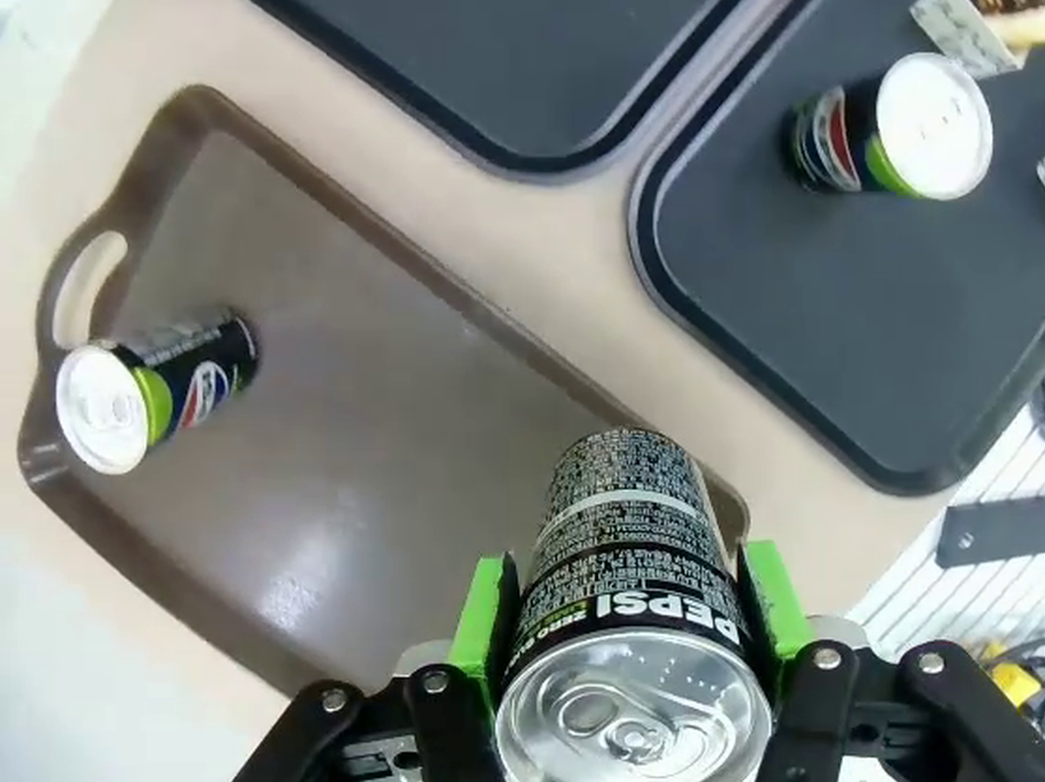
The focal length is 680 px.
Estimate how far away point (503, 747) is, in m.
0.102
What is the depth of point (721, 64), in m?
0.313
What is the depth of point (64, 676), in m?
0.400
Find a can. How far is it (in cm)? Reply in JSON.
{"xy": [631, 700], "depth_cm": 9.9}
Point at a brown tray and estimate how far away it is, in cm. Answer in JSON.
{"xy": [310, 529], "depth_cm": 36.8}
